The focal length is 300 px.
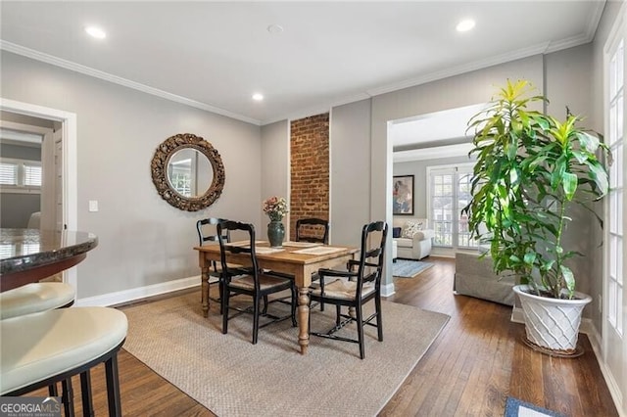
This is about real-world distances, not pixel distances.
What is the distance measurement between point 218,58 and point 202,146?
1.58m

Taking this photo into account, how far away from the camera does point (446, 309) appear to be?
10.8 feet

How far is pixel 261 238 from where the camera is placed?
5141mm

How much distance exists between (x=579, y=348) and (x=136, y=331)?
3.65 metres

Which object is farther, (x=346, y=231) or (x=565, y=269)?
(x=346, y=231)

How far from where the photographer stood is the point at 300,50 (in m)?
2.90

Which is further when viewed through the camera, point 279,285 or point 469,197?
point 469,197

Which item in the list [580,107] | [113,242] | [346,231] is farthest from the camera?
[346,231]

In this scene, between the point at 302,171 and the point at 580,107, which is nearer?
the point at 580,107

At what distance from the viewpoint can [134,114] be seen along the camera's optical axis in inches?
144

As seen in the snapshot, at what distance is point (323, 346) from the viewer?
2.37 metres

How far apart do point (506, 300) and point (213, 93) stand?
436 centimetres

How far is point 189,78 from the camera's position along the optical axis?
350cm

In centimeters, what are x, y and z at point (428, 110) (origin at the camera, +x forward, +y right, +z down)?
(344, 133, -113)

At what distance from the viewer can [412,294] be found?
389 cm

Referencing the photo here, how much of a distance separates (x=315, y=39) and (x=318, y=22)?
245 mm

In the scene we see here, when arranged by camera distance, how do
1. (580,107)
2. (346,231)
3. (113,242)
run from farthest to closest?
(346,231), (113,242), (580,107)

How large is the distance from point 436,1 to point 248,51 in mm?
1691

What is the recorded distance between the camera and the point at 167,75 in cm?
342

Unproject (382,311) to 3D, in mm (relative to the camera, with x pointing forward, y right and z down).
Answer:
(3168, 732, 1096)

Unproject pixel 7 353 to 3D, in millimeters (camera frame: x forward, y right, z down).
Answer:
(792, -811, 386)

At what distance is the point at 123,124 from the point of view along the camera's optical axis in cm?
357

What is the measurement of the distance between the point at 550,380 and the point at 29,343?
267cm
